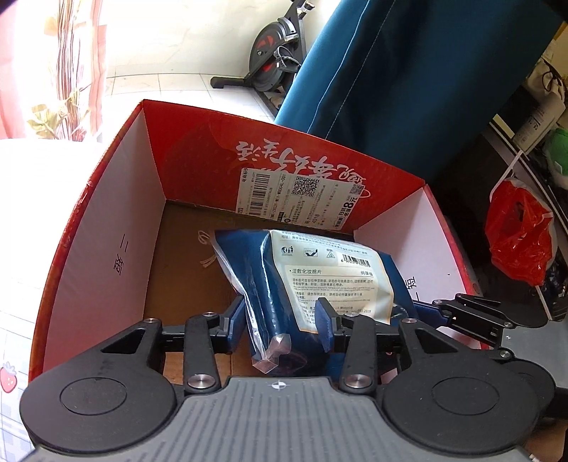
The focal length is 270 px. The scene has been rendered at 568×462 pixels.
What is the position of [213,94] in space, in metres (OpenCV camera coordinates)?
(-0.406, -0.888, 1.418)

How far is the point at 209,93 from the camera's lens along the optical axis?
1.41 meters

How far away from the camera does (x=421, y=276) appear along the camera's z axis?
0.789 feet

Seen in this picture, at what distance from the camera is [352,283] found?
15.8 centimetres

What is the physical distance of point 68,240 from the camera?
10.1 centimetres

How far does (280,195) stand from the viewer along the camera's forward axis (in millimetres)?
271

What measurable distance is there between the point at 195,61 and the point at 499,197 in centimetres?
186.1

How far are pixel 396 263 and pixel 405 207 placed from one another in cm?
6.7

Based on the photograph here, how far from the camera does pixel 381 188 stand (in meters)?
0.27

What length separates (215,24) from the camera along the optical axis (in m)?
1.26

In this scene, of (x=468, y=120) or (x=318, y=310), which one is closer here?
(x=318, y=310)

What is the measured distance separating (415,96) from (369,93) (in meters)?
0.07

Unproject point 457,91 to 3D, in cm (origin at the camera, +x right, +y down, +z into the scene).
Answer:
(24.3, -20.4, 26.0)

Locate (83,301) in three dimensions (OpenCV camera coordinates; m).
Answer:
(-0.105, 0.033, 0.111)

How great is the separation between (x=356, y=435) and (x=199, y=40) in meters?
1.94

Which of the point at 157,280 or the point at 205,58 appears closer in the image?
the point at 157,280

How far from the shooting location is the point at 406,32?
222 millimetres

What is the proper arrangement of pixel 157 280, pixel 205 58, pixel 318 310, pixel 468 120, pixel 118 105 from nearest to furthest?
pixel 318 310 → pixel 157 280 → pixel 468 120 → pixel 118 105 → pixel 205 58

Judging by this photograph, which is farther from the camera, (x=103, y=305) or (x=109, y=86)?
(x=109, y=86)

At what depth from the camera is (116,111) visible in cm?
107.4

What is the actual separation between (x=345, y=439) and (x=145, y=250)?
21.4 cm

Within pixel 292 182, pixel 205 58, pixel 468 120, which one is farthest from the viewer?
pixel 205 58

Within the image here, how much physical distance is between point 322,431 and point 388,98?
381 millimetres
